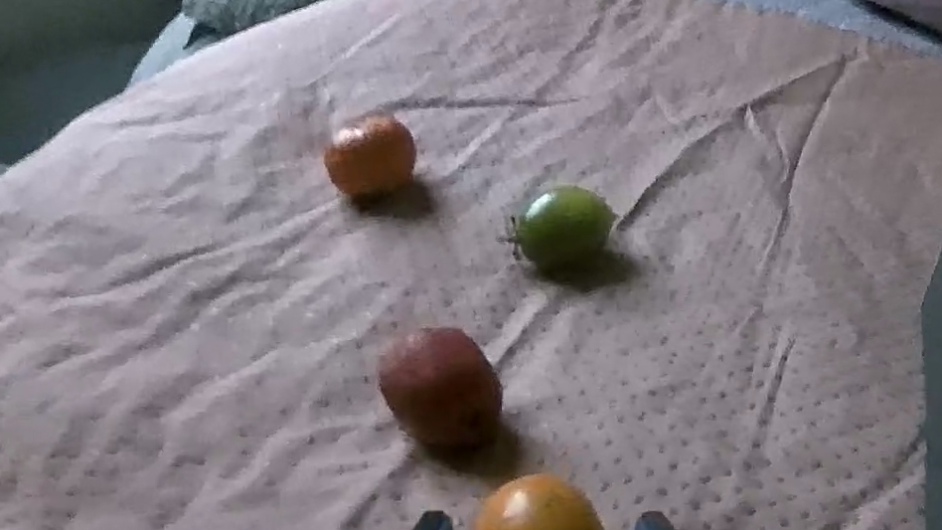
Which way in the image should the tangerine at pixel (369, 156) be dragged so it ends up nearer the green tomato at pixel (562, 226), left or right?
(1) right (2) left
(1) right
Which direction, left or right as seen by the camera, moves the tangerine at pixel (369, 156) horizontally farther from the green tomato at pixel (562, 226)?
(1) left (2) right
(1) left
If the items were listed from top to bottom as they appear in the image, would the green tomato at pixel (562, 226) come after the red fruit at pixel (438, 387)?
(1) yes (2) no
(2) no
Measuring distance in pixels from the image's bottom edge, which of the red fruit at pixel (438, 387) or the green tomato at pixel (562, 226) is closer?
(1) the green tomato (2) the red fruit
(2) the red fruit
